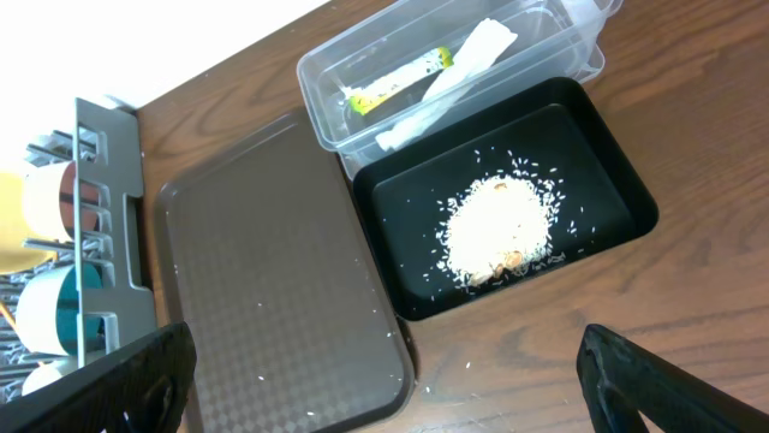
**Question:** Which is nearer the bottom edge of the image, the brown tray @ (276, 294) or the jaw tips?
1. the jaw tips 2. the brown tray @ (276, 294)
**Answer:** 1. the jaw tips

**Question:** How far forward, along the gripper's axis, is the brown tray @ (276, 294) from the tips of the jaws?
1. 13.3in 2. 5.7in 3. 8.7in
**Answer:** 1. 13.3in

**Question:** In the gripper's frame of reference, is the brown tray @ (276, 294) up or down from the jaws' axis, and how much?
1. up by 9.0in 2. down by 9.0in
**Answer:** 2. down by 9.0in

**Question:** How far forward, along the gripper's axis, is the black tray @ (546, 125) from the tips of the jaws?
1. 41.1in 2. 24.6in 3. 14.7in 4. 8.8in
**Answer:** 3. 14.7in

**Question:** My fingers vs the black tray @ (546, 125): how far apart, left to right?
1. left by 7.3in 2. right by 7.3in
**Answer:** 2. right by 7.3in

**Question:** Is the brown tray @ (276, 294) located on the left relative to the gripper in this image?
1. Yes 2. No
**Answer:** 1. Yes

